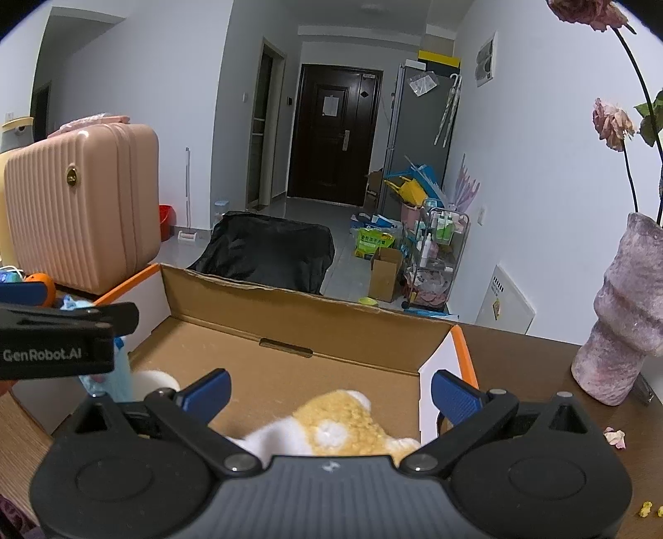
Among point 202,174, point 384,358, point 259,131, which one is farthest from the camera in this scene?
point 259,131

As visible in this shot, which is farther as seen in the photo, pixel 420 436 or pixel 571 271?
pixel 571 271

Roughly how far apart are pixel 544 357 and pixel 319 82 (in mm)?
4693

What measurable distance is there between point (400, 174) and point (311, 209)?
6.454ft

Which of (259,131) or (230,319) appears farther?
(259,131)

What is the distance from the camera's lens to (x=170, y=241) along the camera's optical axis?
2600mm

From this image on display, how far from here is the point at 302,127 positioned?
4.089 metres

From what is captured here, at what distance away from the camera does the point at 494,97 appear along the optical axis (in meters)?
1.312

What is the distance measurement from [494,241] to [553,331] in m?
0.679

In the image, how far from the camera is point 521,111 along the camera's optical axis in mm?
1005

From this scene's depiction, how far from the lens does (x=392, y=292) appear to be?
79.37 inches

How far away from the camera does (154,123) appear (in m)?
2.152

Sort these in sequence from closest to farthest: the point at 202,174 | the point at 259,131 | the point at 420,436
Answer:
the point at 420,436, the point at 202,174, the point at 259,131

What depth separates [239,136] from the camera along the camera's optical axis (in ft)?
8.829

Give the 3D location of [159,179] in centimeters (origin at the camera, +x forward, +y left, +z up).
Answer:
(242.6, 162.9, 113.1)

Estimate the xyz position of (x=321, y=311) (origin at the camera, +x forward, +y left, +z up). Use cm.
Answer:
(29.9, 1.1, -1.2)

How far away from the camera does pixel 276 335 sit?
323mm

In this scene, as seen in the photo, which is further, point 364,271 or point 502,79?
point 364,271

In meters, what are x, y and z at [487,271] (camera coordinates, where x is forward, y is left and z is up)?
(1.345, -0.741, 0.133)

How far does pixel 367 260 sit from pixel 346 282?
45.6 cm

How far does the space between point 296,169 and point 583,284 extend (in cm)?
445.0

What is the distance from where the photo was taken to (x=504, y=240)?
118.7 cm

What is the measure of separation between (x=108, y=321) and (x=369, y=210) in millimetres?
4316
